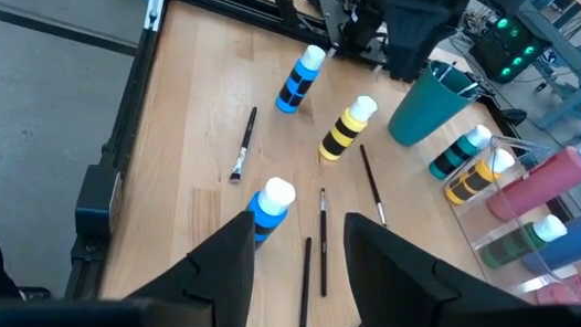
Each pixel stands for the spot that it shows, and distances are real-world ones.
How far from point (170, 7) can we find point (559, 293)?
0.69 metres

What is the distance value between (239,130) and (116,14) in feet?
5.42

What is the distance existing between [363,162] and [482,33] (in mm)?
3670

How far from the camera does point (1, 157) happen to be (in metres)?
1.09

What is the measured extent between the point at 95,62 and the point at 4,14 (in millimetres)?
417

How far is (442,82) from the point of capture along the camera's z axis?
0.57 metres

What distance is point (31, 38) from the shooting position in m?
1.43

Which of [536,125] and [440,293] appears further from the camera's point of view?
[536,125]

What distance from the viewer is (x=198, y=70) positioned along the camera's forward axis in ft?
1.66

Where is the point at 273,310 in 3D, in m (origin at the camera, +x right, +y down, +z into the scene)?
(-0.017, 0.140, 0.339)

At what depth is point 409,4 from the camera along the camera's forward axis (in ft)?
1.12

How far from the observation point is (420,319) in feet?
0.21

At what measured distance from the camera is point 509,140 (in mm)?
560

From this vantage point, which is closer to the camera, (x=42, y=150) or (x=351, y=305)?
(x=351, y=305)

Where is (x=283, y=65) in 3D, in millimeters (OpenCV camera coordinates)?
(-13, -163, 601)

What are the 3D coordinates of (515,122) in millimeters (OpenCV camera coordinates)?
(490, -90, 811)

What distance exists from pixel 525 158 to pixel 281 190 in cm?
48.9

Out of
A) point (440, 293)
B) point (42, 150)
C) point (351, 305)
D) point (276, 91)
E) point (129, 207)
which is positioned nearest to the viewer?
point (440, 293)

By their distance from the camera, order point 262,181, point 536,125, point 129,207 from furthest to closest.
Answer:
point 536,125 > point 262,181 > point 129,207

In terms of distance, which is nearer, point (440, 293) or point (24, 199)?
point (440, 293)

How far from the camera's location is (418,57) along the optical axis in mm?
427

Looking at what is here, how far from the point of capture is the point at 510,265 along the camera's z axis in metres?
0.49

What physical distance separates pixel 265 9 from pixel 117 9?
1.46 meters
